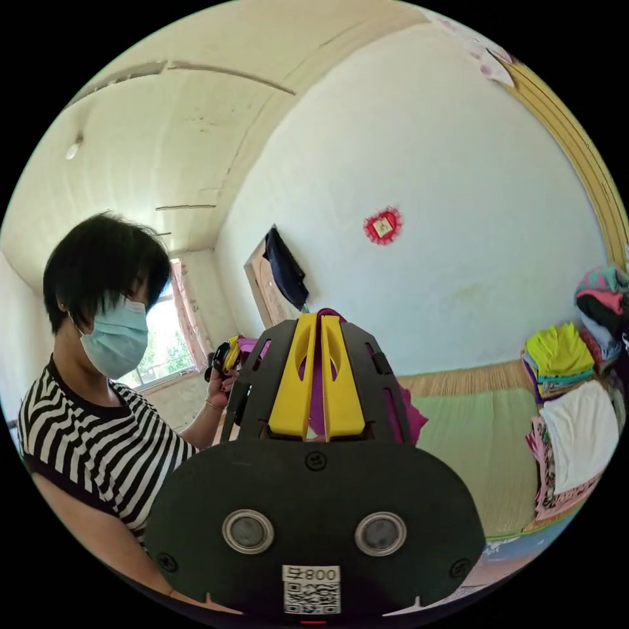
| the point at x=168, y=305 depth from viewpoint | 95.8 inches |
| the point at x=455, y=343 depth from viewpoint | 34.9 inches |
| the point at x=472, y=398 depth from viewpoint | 24.5 inches |
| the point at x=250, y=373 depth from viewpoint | 3.0 inches |
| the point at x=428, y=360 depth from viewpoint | 40.4 inches |
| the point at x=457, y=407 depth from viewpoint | 25.0 inches |
